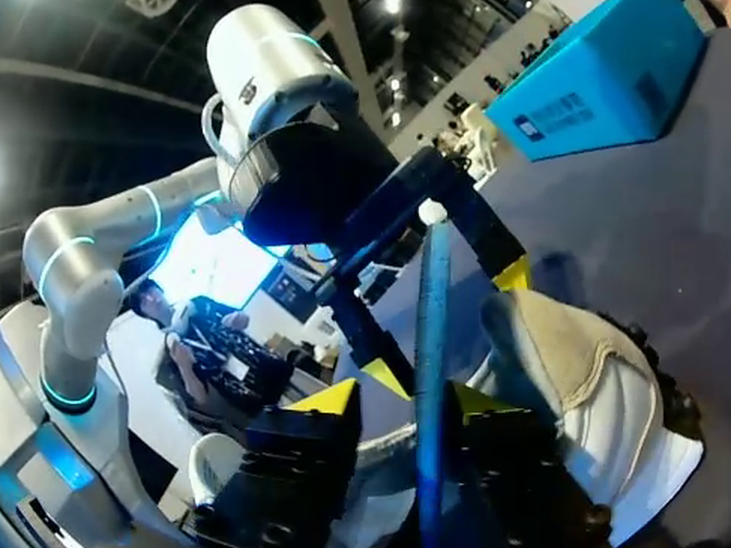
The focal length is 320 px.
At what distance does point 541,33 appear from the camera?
14.923 ft

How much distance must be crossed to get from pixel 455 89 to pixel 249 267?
22.159ft

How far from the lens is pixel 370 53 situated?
6365 mm

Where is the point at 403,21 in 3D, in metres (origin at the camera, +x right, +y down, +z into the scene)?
(0.701, -6.129, 5.858)

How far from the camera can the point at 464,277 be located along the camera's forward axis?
473 mm

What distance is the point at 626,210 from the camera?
0.704 feet

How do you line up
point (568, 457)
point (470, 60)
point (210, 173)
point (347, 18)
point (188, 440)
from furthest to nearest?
point (470, 60)
point (347, 18)
point (188, 440)
point (210, 173)
point (568, 457)

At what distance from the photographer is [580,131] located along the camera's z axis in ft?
1.081

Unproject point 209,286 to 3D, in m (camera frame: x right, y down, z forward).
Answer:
(-0.966, 0.078, 1.782)

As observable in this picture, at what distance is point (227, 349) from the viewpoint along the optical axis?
1456mm

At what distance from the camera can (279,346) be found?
3.623 metres

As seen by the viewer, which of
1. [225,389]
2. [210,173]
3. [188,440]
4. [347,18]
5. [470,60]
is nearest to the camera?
[210,173]

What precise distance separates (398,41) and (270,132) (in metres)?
8.196

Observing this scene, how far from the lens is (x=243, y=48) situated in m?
0.200

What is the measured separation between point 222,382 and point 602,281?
64.36 inches

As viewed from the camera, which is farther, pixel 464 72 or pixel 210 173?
pixel 464 72

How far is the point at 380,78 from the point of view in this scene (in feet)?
22.736

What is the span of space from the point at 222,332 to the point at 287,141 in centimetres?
155.0

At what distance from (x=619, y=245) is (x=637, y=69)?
213 millimetres

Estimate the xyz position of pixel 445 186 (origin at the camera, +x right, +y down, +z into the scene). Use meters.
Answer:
(0.042, -0.046, 0.160)

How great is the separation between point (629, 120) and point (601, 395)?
34.5cm

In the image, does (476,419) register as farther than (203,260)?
No
